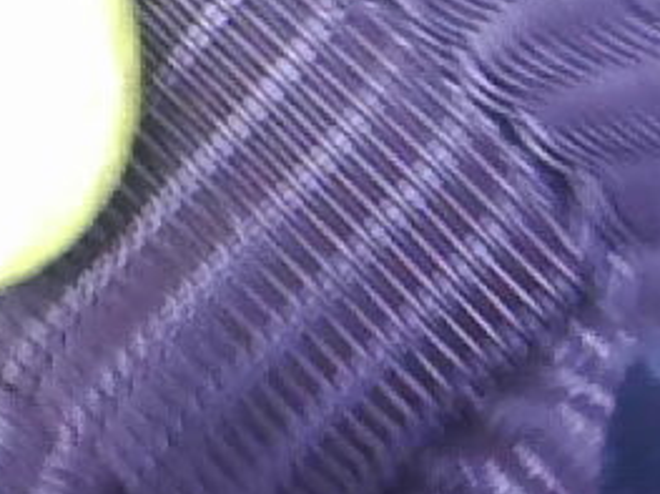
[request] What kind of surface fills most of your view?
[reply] Purple, ribbed, fabric-like material
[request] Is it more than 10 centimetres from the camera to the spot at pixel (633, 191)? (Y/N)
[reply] Y
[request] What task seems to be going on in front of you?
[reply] You seem to be up close to some purple fabric-like material, perhaps to handle it, but the exact task isn't clear.
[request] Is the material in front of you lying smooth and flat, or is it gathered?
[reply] Gathered and rippled
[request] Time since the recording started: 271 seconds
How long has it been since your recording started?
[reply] It has been 271 seconds since the recording started.
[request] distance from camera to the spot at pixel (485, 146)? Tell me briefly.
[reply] About 28.5 centimetres.
